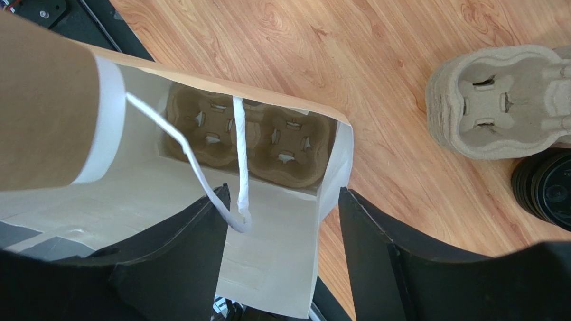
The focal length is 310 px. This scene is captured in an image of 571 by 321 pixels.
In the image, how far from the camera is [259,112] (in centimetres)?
39.3

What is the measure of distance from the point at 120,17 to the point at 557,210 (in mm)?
600

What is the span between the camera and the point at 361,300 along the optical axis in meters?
0.11

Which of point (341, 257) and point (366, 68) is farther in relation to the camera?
point (341, 257)

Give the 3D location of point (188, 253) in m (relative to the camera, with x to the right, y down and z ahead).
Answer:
(-0.028, 0.027, 0.089)

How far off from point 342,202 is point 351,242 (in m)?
0.02

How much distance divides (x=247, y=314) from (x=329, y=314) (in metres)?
0.17

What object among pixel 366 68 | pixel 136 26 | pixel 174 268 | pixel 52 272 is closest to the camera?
pixel 52 272

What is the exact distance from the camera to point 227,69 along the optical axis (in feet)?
1.38

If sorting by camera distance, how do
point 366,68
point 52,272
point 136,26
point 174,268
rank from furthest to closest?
point 136,26, point 366,68, point 174,268, point 52,272

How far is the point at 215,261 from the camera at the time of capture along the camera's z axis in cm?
12.2

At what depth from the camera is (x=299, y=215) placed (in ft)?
1.05

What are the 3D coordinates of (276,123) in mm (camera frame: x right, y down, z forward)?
(-13, -50, 416)

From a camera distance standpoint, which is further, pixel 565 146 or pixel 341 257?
pixel 341 257

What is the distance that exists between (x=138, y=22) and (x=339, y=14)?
28.0cm

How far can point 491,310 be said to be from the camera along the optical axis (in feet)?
0.14

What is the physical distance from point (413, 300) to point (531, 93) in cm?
33.3

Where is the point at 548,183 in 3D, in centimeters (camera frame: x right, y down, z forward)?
(28.4, 2.5, 32.8)

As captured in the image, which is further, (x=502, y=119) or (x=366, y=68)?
(x=366, y=68)

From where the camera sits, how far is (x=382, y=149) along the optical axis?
1.346ft

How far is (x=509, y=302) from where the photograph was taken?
41mm

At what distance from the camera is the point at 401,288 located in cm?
6.9

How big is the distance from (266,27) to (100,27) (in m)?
0.24
